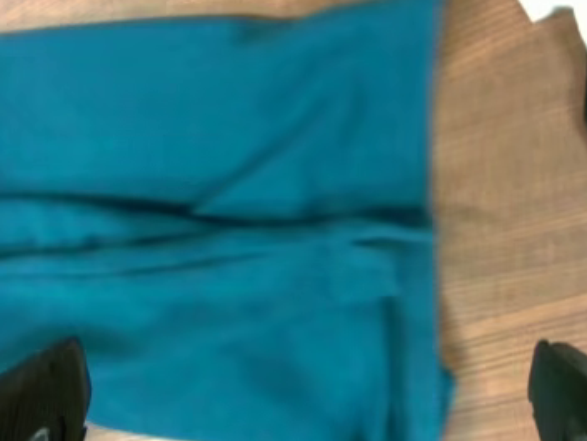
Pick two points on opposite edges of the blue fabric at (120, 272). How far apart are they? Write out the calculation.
Physical size: about 24.3 cm
Edge pixels: (120, 24), (120, 428)
Size in pixels = 428 - 24 = 404 px
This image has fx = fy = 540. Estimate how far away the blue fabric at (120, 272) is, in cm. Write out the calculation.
Depth = focal length * physical size / size in pixels = 540 * 24.3 / 404 = 32.5 cm
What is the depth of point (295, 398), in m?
0.29
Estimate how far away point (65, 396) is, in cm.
8.5
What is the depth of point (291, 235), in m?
0.28
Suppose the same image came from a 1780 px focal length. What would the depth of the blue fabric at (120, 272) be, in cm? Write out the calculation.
Depth = focal length * physical size / size in pixels = 1780 * 24.3 / 404 = 107.1 cm
